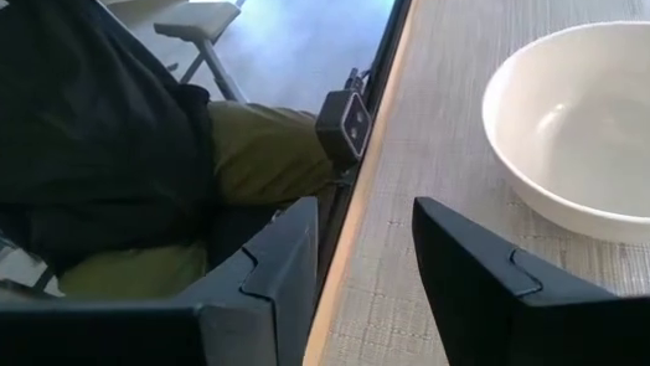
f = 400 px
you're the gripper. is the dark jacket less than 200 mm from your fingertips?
No

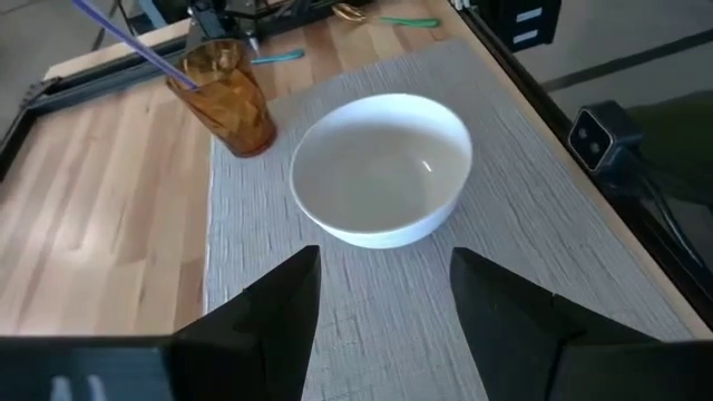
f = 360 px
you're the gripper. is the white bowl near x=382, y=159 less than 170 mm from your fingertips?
No

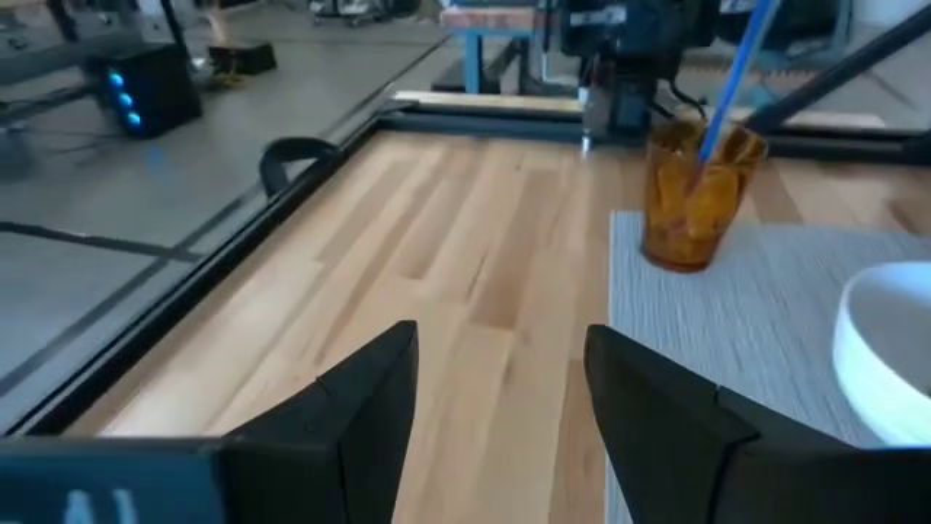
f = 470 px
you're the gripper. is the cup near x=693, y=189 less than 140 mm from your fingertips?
No

